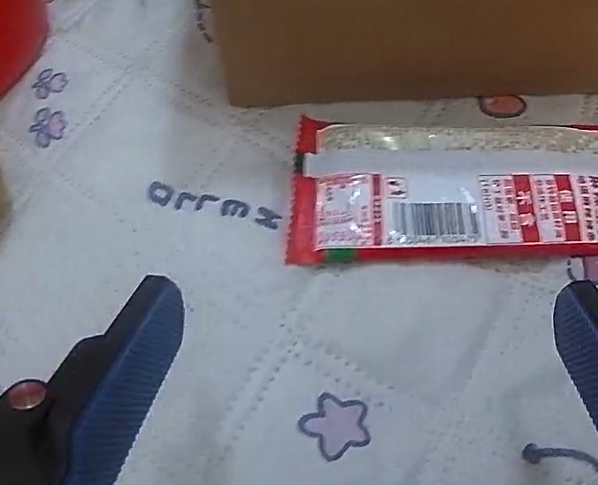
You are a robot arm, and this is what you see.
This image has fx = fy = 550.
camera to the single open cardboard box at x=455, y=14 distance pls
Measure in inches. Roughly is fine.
6 in.
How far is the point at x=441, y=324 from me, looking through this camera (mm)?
That's 175 mm.
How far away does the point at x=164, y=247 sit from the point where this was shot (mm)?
About 192 mm from the camera.
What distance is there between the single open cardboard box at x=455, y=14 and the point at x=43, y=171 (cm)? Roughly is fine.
roughly 17 cm
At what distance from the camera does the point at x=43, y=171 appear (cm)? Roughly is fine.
Approximately 21 cm.
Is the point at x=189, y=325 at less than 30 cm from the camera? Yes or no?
yes
